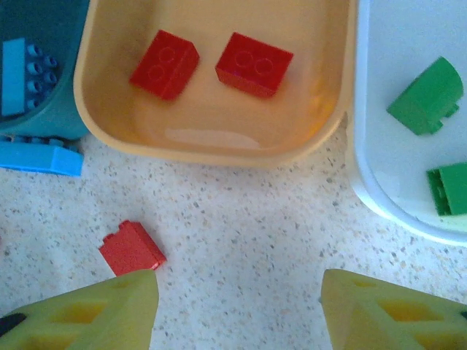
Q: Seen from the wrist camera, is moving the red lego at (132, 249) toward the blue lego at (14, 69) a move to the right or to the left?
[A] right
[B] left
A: [B]
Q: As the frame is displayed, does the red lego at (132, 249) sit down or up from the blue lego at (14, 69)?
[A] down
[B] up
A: [A]
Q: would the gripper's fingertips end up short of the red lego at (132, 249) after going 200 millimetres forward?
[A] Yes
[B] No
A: [B]
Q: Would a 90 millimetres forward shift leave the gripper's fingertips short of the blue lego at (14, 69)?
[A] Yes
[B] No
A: [A]
